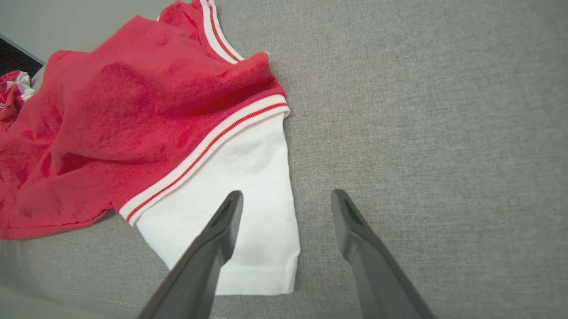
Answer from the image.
[request] Estimate depth: the white sleeve near 249,194. Roughly is fine.
[reply] Roughly 14 cm.
[request] Which is at less depth: the spot at 181,159 or the spot at 388,145?
[reply] The spot at 388,145 is nearer.
[request] Please verify whether the lens is less than 7 cm from the spot at 278,104.
[reply] No.
